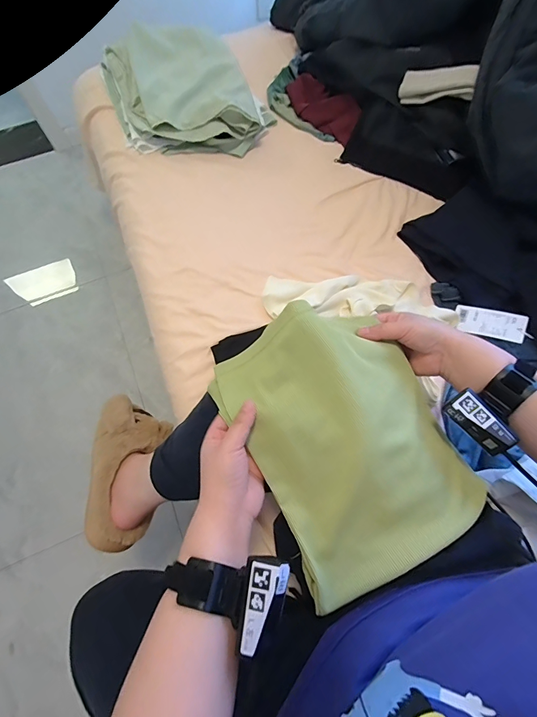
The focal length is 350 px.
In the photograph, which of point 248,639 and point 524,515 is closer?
point 248,639

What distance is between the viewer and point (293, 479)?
369mm

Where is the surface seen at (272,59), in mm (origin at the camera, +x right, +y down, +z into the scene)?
(10, -815, 946)

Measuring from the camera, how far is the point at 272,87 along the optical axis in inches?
35.41

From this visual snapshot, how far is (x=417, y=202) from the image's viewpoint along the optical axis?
777 millimetres

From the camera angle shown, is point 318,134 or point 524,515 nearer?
point 524,515

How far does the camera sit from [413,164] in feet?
2.538

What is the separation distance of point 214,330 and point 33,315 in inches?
36.07

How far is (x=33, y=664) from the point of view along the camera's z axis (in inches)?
32.64

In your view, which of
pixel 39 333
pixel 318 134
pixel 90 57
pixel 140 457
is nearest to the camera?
pixel 140 457

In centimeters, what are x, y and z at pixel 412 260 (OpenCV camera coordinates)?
(29.0, -19.6, 70.1)

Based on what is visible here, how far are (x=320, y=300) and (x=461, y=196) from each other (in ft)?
1.255

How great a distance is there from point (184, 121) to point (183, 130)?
0.019 m

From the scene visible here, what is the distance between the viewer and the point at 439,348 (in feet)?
1.350

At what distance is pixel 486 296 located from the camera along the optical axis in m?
0.634

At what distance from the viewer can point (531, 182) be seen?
615mm

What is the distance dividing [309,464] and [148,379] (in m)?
0.860

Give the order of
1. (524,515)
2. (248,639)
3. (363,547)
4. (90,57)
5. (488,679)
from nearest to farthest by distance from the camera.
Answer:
(488,679), (248,639), (363,547), (524,515), (90,57)

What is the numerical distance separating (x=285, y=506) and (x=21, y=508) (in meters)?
0.945

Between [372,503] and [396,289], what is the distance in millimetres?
426

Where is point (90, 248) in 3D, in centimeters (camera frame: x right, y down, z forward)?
(-69.3, -42.6, 135.5)

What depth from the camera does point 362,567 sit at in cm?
34.3
